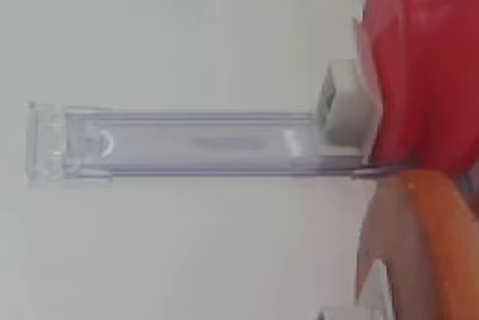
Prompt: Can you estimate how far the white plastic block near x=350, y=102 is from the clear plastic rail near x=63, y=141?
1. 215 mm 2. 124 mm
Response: 2

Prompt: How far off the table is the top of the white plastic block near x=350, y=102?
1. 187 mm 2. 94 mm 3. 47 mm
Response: 3

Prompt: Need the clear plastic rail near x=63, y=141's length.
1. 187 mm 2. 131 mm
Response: 2

